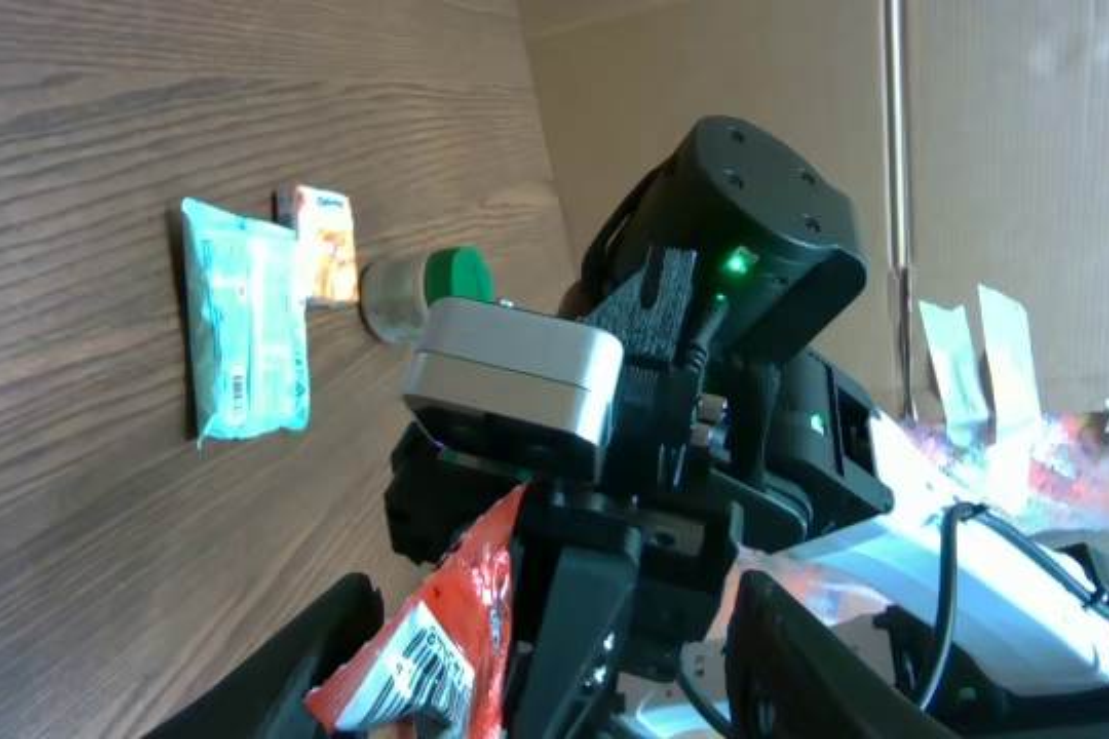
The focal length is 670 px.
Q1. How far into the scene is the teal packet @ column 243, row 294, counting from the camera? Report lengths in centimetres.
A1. It's 37.2 centimetres away.

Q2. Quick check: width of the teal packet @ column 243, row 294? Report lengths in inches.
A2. Somewhere near 2.6 inches.

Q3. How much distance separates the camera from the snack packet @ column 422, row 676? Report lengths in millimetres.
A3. Around 86 millimetres.

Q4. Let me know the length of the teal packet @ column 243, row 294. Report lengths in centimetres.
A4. Looks like 12.5 centimetres.

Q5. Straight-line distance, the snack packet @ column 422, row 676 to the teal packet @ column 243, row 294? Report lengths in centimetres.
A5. They're about 33.4 centimetres apart.

